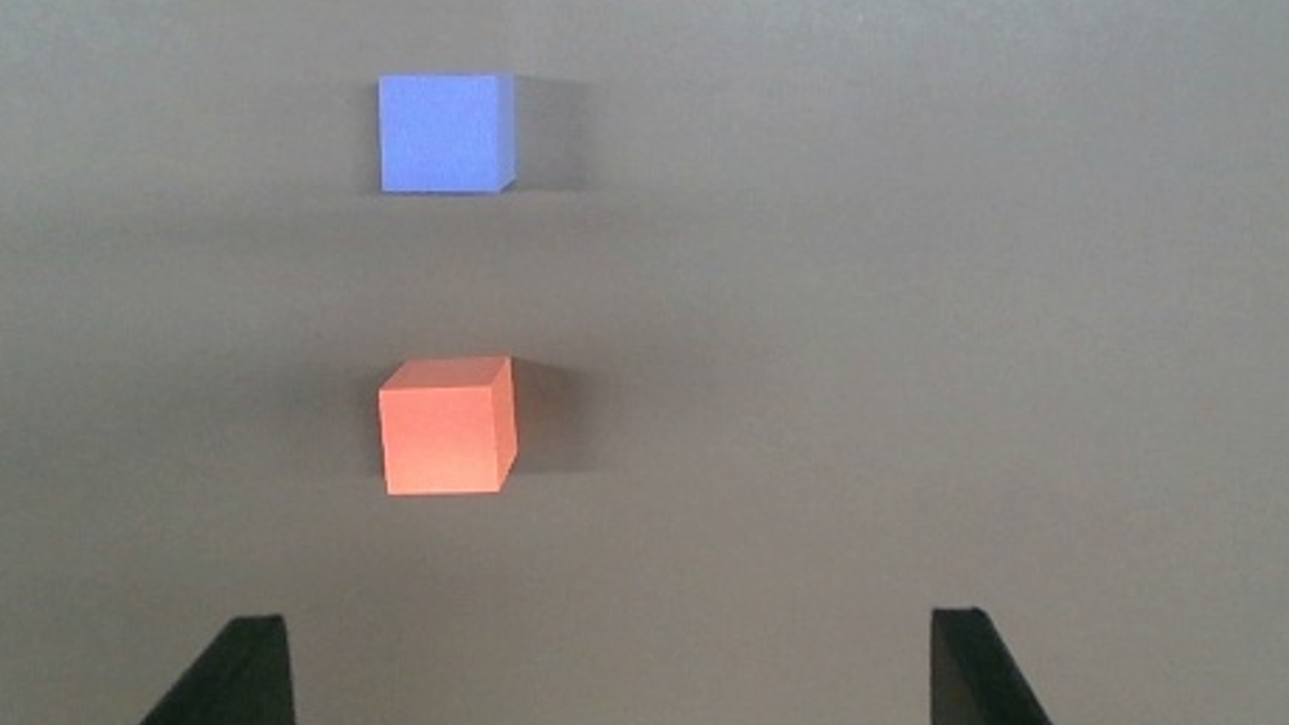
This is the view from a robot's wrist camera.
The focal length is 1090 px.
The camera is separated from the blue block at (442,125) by 55.2 cm.
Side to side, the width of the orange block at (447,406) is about 7.3 cm.
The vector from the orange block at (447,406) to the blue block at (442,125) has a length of 15.1 cm.
